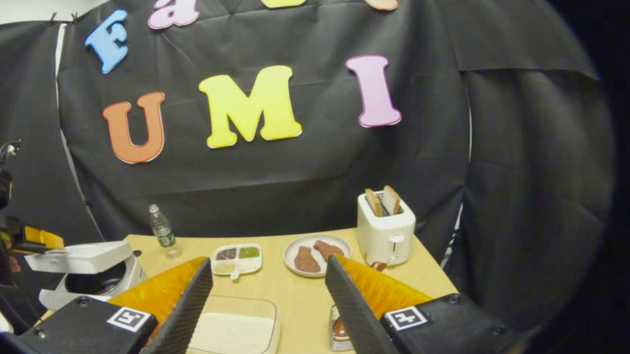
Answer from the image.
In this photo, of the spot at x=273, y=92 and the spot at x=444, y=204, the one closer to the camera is the spot at x=273, y=92.
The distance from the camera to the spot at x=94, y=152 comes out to 0.70 m.
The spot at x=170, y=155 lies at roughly 0.80 m from the camera.
